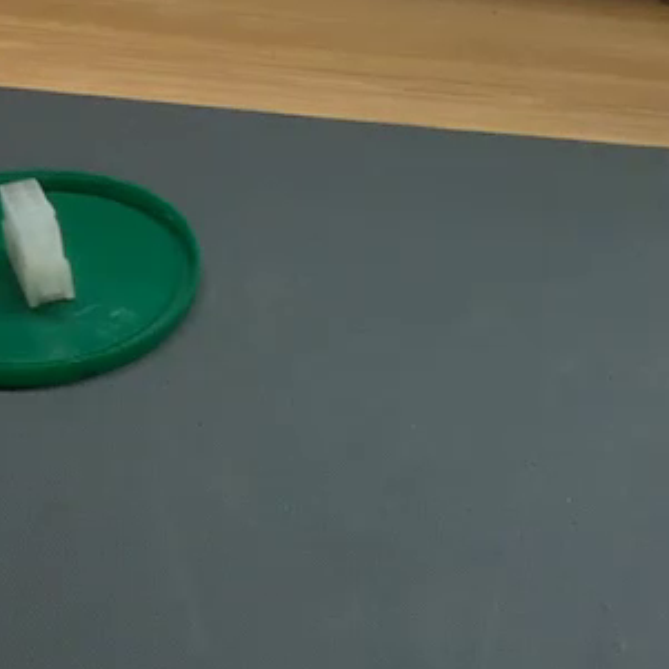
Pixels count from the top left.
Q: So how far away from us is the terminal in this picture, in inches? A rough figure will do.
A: Around 14 in.
